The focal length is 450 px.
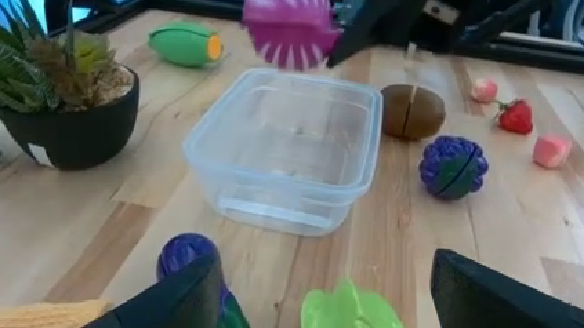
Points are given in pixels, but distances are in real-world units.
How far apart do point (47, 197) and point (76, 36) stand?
13.0cm

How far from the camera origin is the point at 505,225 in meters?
0.338

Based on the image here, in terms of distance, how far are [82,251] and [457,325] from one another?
0.242m

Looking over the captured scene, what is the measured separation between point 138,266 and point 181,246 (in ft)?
0.144

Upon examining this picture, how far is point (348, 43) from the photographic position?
267 mm

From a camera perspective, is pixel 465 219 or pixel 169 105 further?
pixel 169 105

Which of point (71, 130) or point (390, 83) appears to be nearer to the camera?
point (71, 130)

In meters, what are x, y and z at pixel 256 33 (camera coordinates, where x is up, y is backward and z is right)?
(0.071, -0.251, -0.020)

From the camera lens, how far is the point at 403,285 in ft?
0.897

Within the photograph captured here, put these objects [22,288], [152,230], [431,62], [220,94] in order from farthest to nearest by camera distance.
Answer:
[431,62]
[220,94]
[152,230]
[22,288]

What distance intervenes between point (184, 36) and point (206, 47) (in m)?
0.029

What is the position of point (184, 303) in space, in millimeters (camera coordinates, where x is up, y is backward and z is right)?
(-25, -78, -19)

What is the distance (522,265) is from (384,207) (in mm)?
101

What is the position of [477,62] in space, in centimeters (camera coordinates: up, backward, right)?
(14.7, -66.6, 26.8)

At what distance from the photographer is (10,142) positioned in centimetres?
35.9

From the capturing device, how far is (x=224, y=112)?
34.6 centimetres

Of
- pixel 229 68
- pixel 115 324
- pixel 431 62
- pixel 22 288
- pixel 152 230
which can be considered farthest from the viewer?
pixel 431 62

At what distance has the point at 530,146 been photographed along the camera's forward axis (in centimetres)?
45.3

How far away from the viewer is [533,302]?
75 mm

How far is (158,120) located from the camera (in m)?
0.418

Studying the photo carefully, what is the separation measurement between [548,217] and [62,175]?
377mm

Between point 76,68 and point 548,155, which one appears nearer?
point 76,68

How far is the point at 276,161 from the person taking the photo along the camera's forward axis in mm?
377
